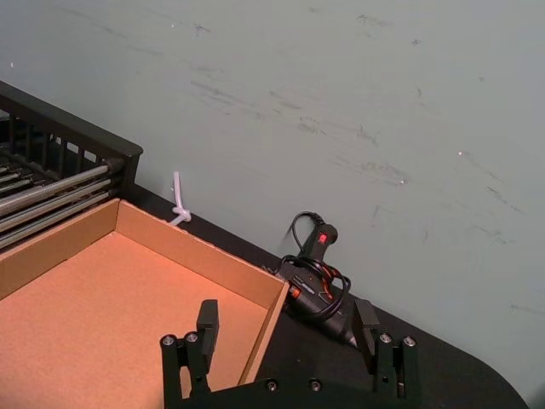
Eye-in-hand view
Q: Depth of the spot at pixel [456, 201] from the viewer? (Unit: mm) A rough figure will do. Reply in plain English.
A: The spot at pixel [456, 201] lies at roughly 358 millimeters from the camera.
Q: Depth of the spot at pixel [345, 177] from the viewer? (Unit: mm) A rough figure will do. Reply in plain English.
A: The spot at pixel [345, 177] lies at roughly 385 millimeters from the camera.
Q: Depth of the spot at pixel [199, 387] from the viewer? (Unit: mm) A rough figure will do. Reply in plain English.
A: The spot at pixel [199, 387] lies at roughly 137 millimeters from the camera.
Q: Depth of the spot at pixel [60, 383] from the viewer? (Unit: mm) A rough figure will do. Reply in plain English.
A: The spot at pixel [60, 383] lies at roughly 217 millimeters from the camera.
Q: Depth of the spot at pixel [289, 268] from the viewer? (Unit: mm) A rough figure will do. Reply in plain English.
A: The spot at pixel [289, 268] lies at roughly 350 millimeters from the camera.
